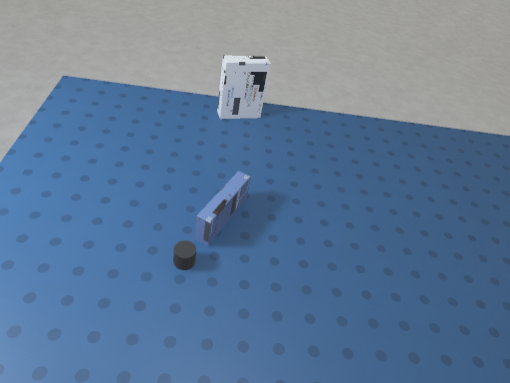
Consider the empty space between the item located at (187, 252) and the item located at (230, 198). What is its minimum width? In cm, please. approximately 1.9 cm
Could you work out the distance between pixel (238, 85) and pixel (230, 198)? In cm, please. approximately 22.0 cm
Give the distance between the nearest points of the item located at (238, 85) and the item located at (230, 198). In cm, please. approximately 16.6 cm
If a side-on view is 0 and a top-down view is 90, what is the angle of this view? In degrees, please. approximately 43°
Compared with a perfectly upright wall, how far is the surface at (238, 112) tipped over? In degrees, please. approximately 0°
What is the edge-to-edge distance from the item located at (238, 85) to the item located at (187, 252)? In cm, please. approximately 26.3 cm
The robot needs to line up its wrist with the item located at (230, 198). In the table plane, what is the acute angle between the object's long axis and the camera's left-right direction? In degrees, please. approximately 62°
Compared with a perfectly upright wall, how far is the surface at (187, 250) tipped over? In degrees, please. approximately 89°
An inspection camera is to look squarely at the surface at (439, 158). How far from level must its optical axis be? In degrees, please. approximately 90°
